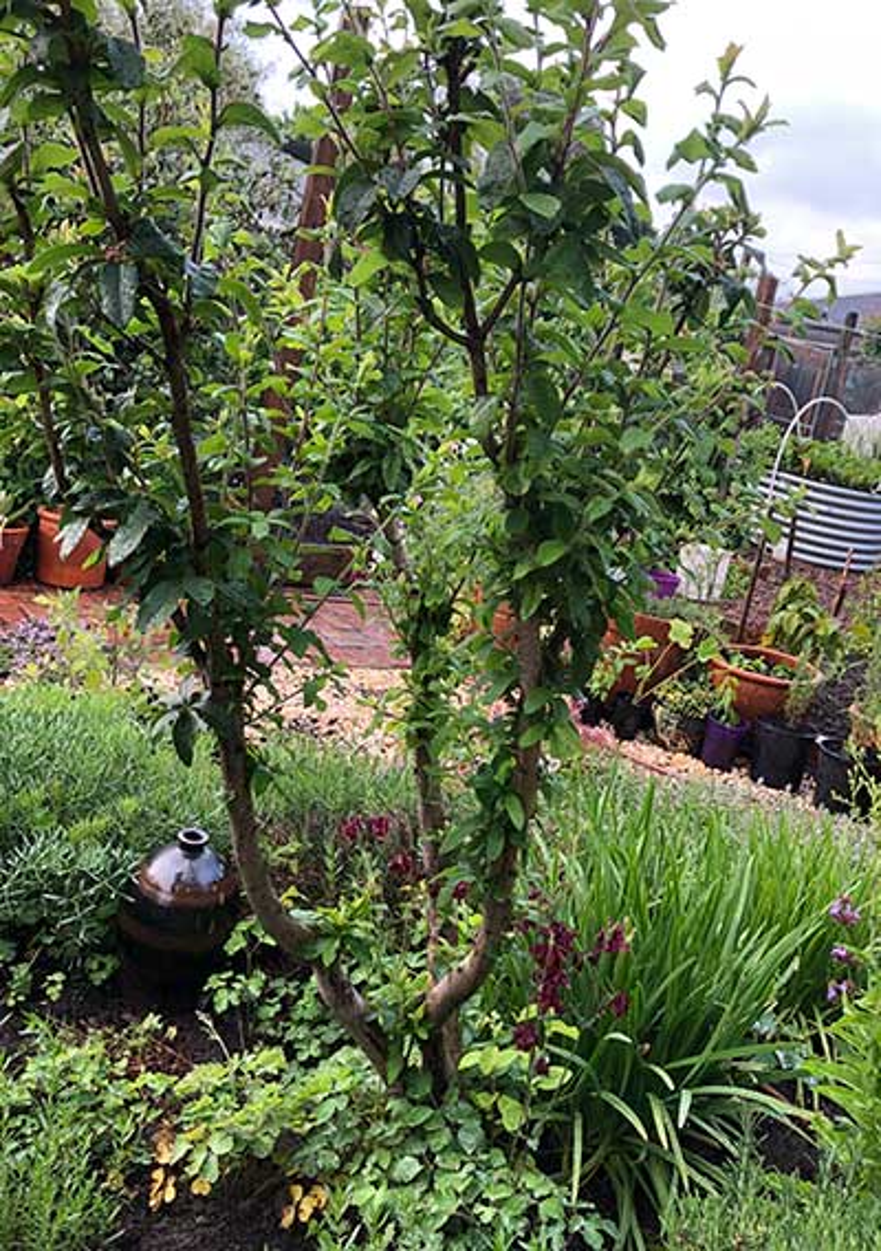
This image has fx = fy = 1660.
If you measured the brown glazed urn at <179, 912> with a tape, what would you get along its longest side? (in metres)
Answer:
about 0.39 m
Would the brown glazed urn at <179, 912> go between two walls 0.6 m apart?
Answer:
yes
